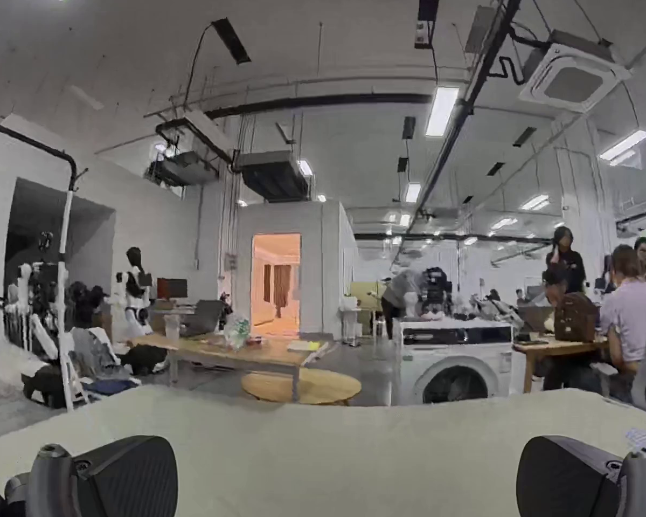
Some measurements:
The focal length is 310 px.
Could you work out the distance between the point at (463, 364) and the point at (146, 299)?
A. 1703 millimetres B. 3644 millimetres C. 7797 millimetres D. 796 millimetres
B
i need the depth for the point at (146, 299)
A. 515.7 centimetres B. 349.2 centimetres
B
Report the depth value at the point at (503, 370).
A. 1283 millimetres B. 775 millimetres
A
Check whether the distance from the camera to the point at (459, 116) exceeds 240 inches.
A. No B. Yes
A
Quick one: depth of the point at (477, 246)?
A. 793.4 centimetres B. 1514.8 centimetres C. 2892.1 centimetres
A
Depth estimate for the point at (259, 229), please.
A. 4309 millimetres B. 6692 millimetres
B
